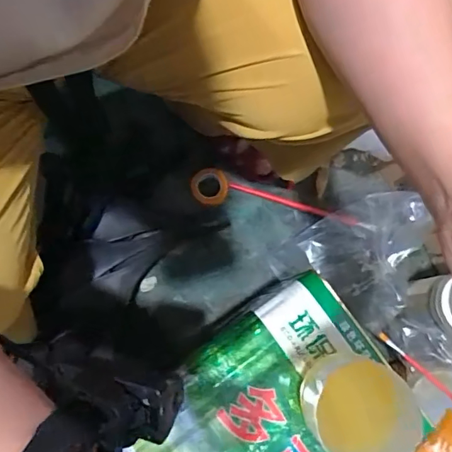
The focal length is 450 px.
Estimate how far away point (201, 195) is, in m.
0.740
